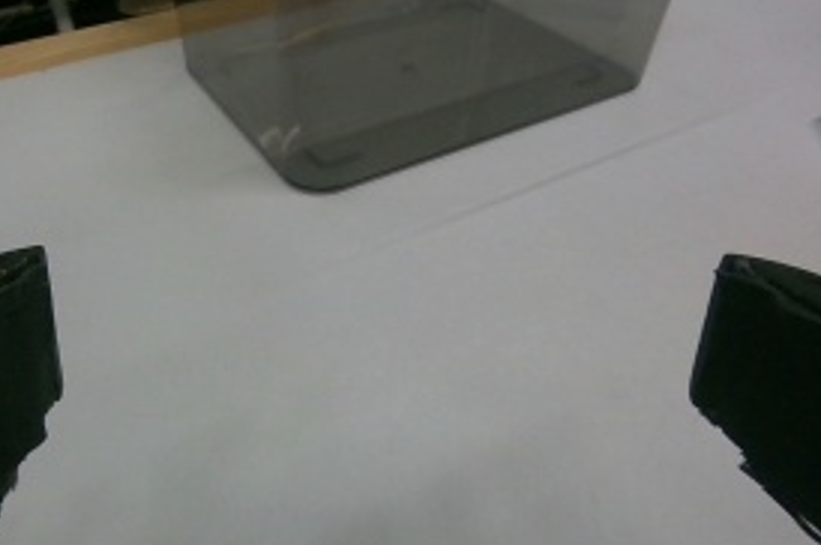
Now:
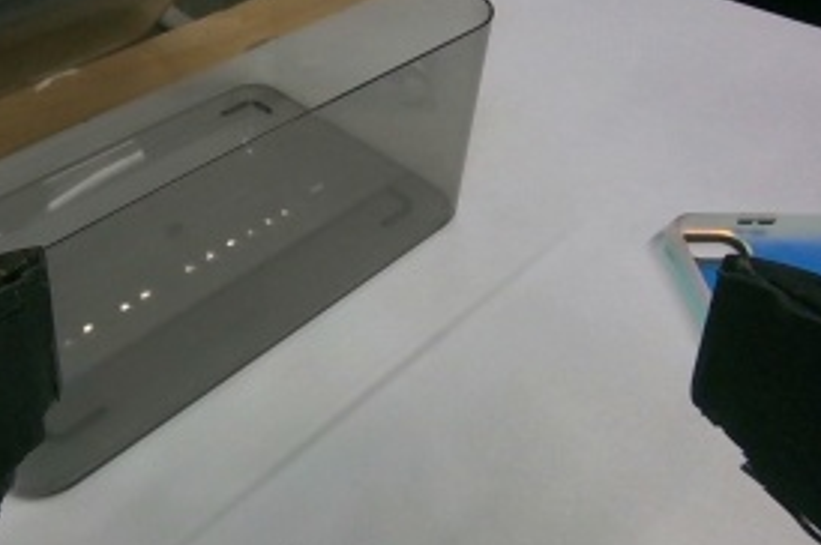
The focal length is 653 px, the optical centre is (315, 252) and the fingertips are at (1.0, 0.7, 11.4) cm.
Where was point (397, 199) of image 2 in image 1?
[589, 70]
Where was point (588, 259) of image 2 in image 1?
[756, 124]
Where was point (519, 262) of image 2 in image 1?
[692, 119]
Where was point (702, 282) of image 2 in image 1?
out of view
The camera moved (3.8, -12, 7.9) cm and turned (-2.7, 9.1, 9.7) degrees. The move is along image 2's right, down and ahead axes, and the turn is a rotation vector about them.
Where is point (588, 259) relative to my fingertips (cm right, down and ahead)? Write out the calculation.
Match in image 1: (756, 124)
Lens distortion: small
Corrected for the turn = (756, 124) rotated by (2.7, -9.1, -9.7) degrees = (596, 45)
Shift in y = 45 − 259 = -214 px
Pixels from centre = 45 − 252 = -207 px
Depth = (focal length × move down − pixels from centre × move ahead) / shift = (653 × (-12) − (-207) × 7.9) / (-214) = (-7836 − (-1635.3)) / (-214) = -6200.7 / (-214) = 29.0 cm
Right of the camera = (x − centre x) × depth / focal length = (588 − 315) × 29.0 / 653 = 12.1 cm
Down from the camera = (y − centre y) × depth / focal length = (259 − 252) × 29.0 / 653 = 0.3 cm
From the fingertips = (right, down, depth) − fingertips = (12.1, 0.3, 29.0) − (1.0, 0.7, 11.4) = (11.1, -0.4, 17.6) cm
If I closed now, would that point be between the fingertips? no
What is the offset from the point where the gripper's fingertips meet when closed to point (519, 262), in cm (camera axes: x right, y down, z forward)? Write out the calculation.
Match in image 1: (692, 119)
Lens distortion: small
Corrected for the turn = (692, 119) rotated by (2.7, -9.1, -9.7) degrees = (541, 47)
Shift in y = 47 − 262 = -215 px
Pixels from centre = 47 − 252 = -205 px
Depth = (focal length × move down − pixels from centre × move ahead) / shift = (653 × (-12) − (-205) × 7.9) / (-215) = (-7836 − (-1619.5)) / (-215) = -6216.5 / (-215) = 28.9 cm
Right of the camera = (x − centre x) × depth / focal length = (519 − 315) × 28.9 / 653 = 9.0 cm
Down from the camera = (y − centre y) × depth / focal length = (262 − 252) × 28.9 / 653 = 0.4 cm
From the fingertips = (right, down, depth) − fingertips = (9.0, 0.4, 28.9) − (1.0, 0.7, 11.4) = (8.0, -0.3, 17.5) cm
If I closed now, would that point be between the fingertips? no
